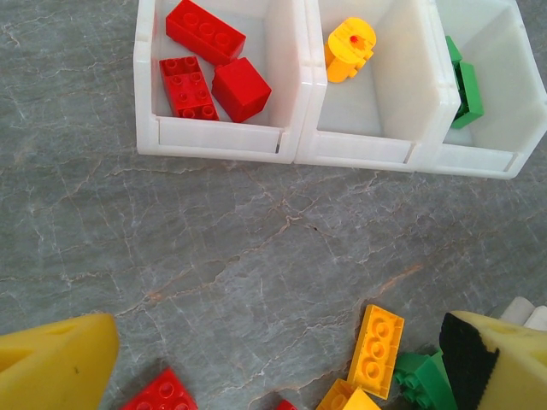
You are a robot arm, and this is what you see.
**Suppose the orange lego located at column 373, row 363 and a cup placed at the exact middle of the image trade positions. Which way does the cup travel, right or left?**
right

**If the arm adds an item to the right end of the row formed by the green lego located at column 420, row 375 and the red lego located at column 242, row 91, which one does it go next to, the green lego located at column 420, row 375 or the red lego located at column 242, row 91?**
the green lego

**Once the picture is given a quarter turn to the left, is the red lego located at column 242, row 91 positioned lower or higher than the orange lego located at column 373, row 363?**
lower

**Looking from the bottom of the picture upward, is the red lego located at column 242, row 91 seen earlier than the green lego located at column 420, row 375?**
no

